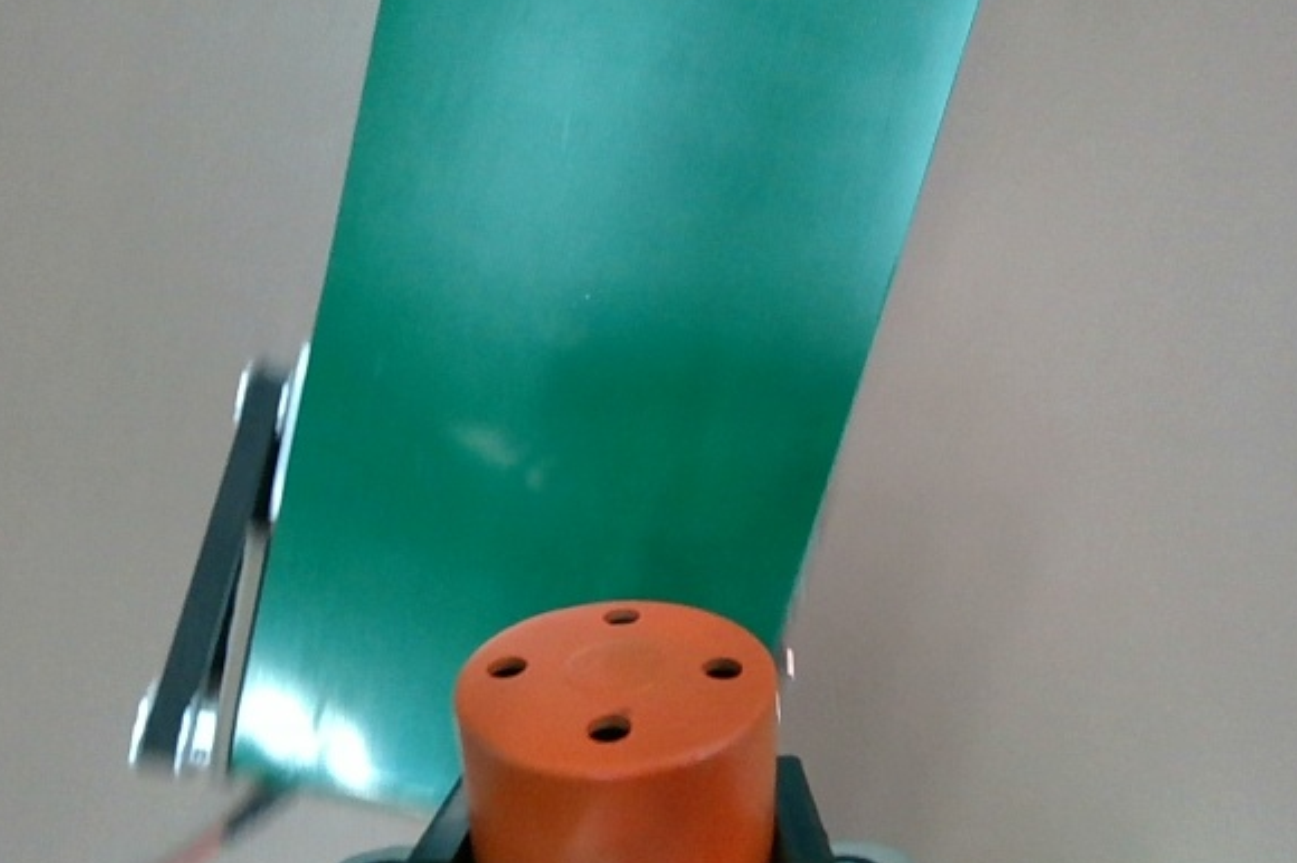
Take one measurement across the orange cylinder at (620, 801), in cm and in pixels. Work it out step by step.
Actual size ≈ 4.0 cm
Edge pixels: (468, 801), (772, 801)
Apparent size = 772 - 468 = 304 px
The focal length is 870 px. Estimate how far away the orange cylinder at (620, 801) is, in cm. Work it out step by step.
Distance = focal length × actual size / apparent size = 870 × 4.0 / 304 = 11.4 cm
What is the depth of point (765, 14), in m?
0.221
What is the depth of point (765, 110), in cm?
22.6
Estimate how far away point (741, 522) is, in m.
0.249
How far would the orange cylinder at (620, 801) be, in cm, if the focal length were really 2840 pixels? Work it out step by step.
Distance = focal length × actual size / apparent size = 2840 × 4.0 / 304 = 37.4 cm
